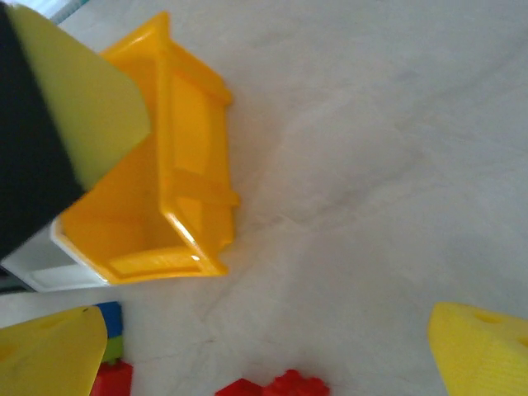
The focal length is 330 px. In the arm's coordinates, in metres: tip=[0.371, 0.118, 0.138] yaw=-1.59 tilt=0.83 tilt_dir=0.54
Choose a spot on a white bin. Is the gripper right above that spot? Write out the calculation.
White bin: at (58, 276)
Going straight down, the gripper lands at: (367, 293)
Error right in the image ≈ -0.274 m
Error up in the image ≈ 0.011 m
Image right, in the arm's axes = (cos(yaw), sin(yaw)) = (cos(-1.59), sin(-1.59)) = (-0.019, -1.000)
Image up, in the arm's axes = (-sin(yaw), cos(yaw)) = (1.000, -0.019)
Move = error right × image right + error up × image up = -0.274 × (-0.019, -1.000) + 0.011 × (1.000, -0.019) = (0.016, 0.274) m
Goal = tip + move = (0.371, 0.118) + (0.016, 0.274) = (0.387, 0.392) m
Length of the move = √(0.016² + 0.274²) = 0.274 m
Lined up (within 0.02 m)? 0.274 ≥ 0.02, so no
